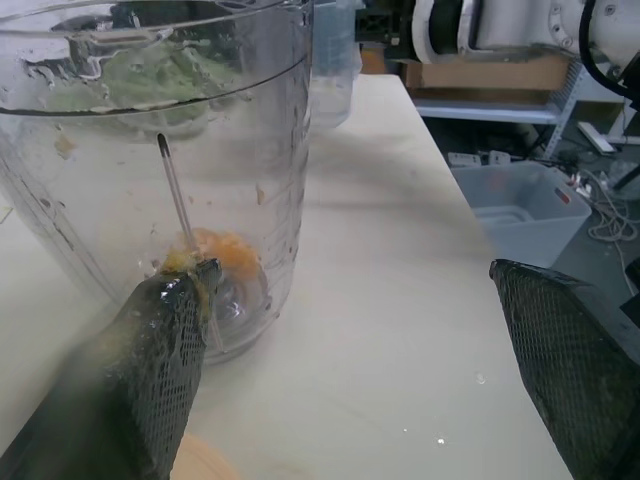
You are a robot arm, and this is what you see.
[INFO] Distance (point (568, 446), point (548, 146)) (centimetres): 143.0
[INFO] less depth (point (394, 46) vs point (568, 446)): point (568, 446)
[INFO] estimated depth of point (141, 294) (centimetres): 7.5
